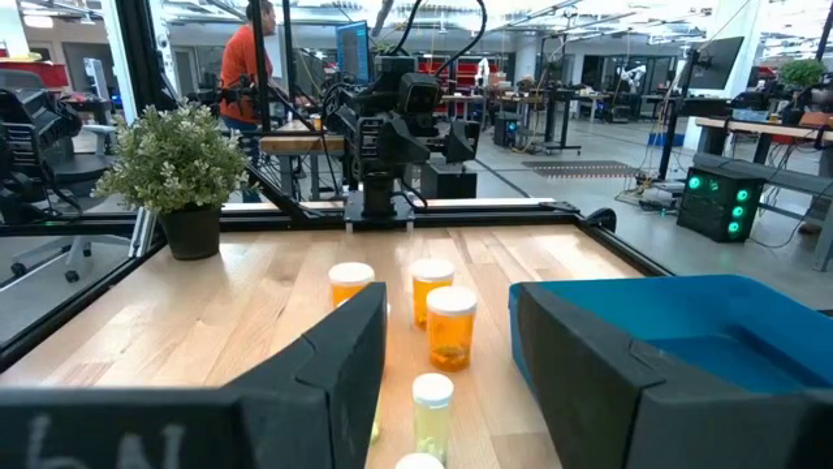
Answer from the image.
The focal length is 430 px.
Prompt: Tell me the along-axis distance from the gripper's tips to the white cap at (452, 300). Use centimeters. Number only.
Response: 23.8

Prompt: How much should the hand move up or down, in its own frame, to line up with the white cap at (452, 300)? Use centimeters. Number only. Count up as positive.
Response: -13.1

